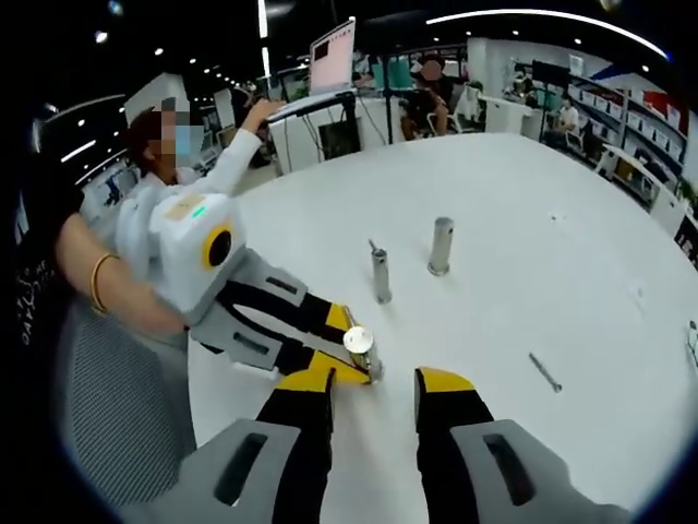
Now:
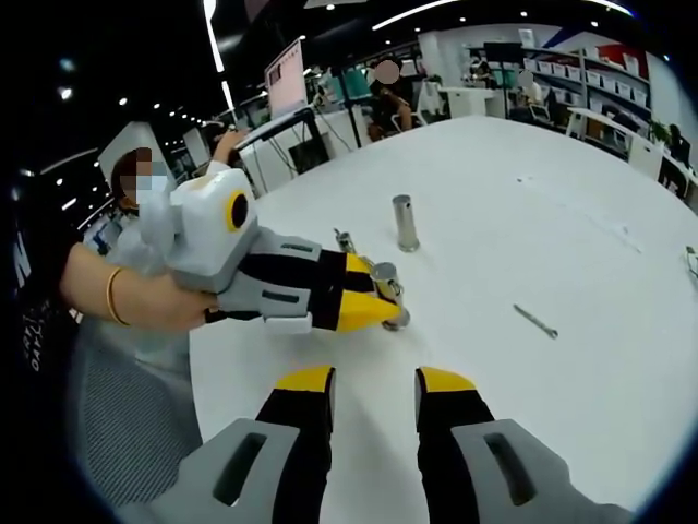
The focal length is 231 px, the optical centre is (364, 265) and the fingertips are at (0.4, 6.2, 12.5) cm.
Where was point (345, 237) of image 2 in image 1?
[381, 255]
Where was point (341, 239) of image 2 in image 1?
[377, 257]
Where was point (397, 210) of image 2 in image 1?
[437, 232]
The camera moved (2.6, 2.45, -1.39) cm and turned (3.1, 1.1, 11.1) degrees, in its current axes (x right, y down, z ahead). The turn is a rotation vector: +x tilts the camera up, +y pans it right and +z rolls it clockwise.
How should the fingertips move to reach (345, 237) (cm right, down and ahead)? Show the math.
Same point in image 1: (381, 255)
Lens distortion: small
With the camera's turn undone = (381, 255) rotated by (-3.1, -1.1, -11.1) degrees = (376, 265)
Shift in x = 376 - 345 = 31 px
Pixels from centre = 376 - 364 = 12 px
Depth = (focal length · move right - pixels from centre · move ahead) / shift = (231 · 2.6 - 12 · (-1.39)) / 31 = (600.6 - (-16.68)) / 31 = 617.28 / 31 = 19.9 cm
Right of the camera = (x - centre x) · depth / focal length = (345 - 364) · 19.9 / 231 = -1.6 cm
Down from the camera = (y - centre y) · depth / focal length = (237 - 265) · 19.9 / 231 = -2.4 cm
Offset = (right, down, depth) - fingertips = (-1.6, -2.4, 19.9) - (0.4, 6.2, 12.5) = (-2.0, -8.6, 7.4) cm
If I closed now, would that point be between the fingertips? no
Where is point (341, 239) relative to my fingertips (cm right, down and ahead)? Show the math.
Same point in image 1: (377, 257)
Lens distortion: small
With the camera's turn undone = (377, 257) rotated by (-3.1, -1.1, -11.1) degrees = (372, 268)
Shift in x = 372 - 341 = 31 px
Pixels from centre = 372 - 364 = 8 px
Depth = (focal length · move right - pixels from centre · move ahead) / shift = (231 · 2.6 - 8 · (-1.39)) / 31 = (600.6 - (-11.12)) / 31 = 611.72 / 31 = 19.7 cm
Right of the camera = (x - centre x) · depth / focal length = (341 - 364) · 19.7 / 231 = -2.0 cm
Down from the camera = (y - centre y) · depth / focal length = (239 - 265) · 19.7 / 231 = -2.2 cm
Offset = (right, down, depth) - fingertips = (-2.0, -2.2, 19.7) - (0.4, 6.2, 12.5) = (-2.4, -8.4, 7.2) cm
If I closed now, would that point be between the fingertips? no
